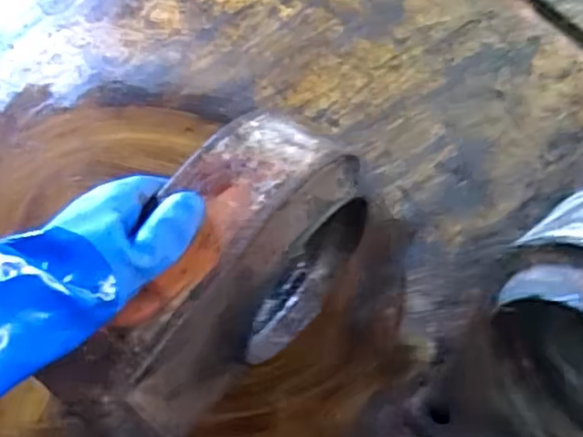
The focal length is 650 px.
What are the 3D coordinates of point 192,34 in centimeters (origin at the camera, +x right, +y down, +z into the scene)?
(-14.0, -26.1, 92.6)

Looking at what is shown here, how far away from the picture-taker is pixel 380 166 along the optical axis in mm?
797

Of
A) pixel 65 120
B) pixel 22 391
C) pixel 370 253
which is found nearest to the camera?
pixel 22 391

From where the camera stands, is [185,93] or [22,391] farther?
[185,93]

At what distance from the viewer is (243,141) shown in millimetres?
511

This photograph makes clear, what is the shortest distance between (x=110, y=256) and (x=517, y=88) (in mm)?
647

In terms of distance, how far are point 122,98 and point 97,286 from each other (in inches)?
19.35

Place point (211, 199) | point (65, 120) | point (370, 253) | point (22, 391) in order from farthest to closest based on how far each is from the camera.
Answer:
point (65, 120)
point (370, 253)
point (22, 391)
point (211, 199)

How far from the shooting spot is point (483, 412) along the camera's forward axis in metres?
0.59

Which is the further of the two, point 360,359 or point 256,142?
point 360,359

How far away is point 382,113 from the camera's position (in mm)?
850

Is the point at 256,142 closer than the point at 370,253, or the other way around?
the point at 256,142

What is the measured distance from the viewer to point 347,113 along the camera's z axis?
844 millimetres

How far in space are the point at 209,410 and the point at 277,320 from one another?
0.352ft

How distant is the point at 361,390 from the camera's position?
64.0 cm

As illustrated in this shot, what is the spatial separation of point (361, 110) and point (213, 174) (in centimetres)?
40.1

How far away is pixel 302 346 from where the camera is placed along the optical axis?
0.67 metres

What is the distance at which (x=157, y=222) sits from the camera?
45.2 centimetres

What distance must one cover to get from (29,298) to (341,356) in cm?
35.7

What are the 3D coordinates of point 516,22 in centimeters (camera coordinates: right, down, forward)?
(32.3, -28.2, 94.1)

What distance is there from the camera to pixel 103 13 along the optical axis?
3.122ft

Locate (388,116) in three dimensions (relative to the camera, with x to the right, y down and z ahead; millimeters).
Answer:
(126, -133, 850)

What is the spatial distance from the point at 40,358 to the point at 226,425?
27.0 cm
